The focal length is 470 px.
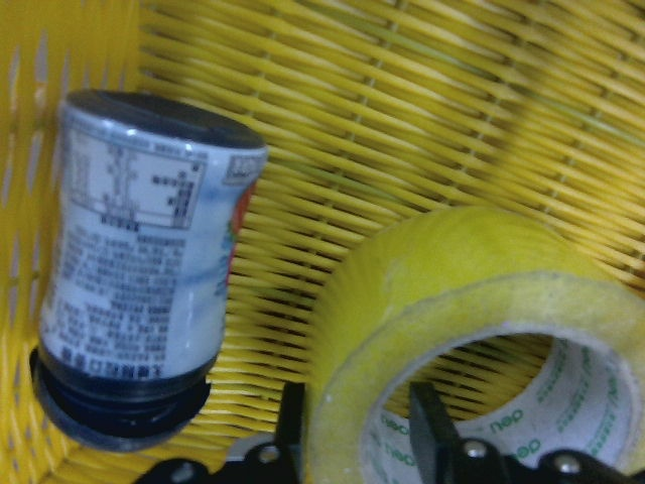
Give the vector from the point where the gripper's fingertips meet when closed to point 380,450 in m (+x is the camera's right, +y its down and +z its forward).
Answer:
(0.008, 0.015, 0.005)

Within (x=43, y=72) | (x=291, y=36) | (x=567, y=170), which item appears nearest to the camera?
(x=43, y=72)

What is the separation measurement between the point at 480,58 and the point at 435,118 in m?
0.02

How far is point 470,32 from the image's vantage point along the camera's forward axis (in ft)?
0.45

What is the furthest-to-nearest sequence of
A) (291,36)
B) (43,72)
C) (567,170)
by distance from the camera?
1. (567,170)
2. (291,36)
3. (43,72)

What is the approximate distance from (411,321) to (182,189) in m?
0.06

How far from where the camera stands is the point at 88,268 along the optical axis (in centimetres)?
11.0

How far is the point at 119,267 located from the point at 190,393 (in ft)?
0.14

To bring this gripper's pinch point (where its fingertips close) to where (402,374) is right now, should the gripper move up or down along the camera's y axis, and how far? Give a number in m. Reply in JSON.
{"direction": "up", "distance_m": 0.022}

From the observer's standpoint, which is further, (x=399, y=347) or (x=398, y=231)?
(x=398, y=231)

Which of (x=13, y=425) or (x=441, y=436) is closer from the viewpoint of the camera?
(x=441, y=436)

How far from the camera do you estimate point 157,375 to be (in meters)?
0.12

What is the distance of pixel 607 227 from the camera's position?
167 mm

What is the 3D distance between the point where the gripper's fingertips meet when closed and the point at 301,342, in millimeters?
36

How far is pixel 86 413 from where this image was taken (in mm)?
121

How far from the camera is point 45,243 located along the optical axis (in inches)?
5.05

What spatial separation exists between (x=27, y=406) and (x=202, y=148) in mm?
109

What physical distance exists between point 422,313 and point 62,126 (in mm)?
94

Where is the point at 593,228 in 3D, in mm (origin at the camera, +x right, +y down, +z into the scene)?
(96, -5, 167)

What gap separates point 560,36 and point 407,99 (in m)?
0.05

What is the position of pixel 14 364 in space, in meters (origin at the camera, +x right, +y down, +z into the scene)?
(-0.090, 0.036, 0.136)

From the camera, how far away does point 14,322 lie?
13.0cm

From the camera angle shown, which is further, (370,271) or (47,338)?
(370,271)

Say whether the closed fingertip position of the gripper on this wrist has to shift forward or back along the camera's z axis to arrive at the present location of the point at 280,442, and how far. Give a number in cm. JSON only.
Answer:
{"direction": "back", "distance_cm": 4.2}

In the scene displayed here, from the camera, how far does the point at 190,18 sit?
13.4cm

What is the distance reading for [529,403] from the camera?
0.19m

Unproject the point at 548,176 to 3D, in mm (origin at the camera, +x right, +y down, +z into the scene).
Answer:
(76, -22, 158)
